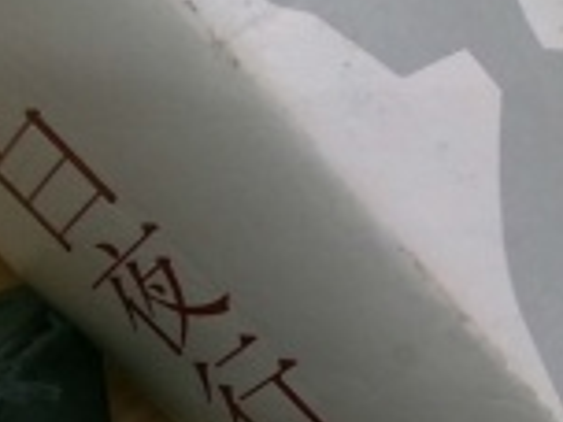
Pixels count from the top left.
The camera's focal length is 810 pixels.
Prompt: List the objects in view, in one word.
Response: Book

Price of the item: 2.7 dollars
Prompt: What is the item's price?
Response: The item's price is 2.7 dollars.

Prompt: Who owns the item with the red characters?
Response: I can't tell from the photo who owns it.

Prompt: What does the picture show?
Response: A blurry close-up of what looks like a pale book with dark red East Asian characters running diagonally along it, beside a grey and white patterned surface.

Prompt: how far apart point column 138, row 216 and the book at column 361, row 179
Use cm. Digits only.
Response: 1.8

